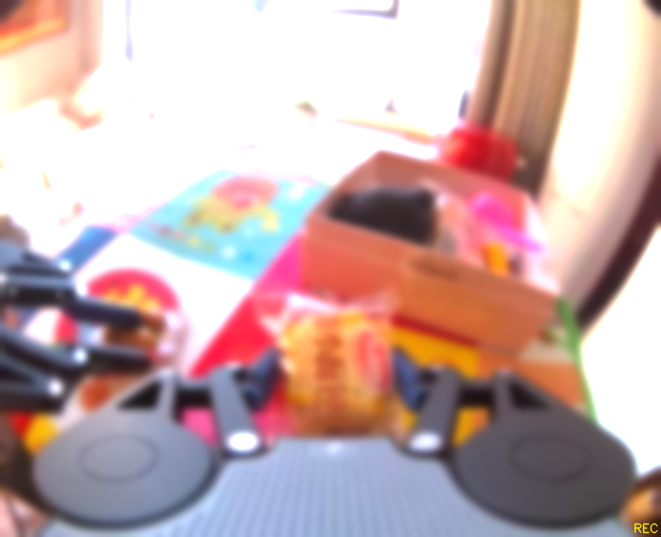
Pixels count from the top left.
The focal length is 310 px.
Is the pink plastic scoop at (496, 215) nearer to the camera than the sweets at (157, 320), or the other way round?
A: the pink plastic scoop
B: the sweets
B
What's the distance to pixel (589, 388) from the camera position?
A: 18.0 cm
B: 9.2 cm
A
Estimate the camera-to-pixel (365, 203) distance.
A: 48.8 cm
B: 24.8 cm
B
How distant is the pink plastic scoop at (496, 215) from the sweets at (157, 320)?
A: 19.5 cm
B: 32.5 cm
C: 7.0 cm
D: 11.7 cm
B
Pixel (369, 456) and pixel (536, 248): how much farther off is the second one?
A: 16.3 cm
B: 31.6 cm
A
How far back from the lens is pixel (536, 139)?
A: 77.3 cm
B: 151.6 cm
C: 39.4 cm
A
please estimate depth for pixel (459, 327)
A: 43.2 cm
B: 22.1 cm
B
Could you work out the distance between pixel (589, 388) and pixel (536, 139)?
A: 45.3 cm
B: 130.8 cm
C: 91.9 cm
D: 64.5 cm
C
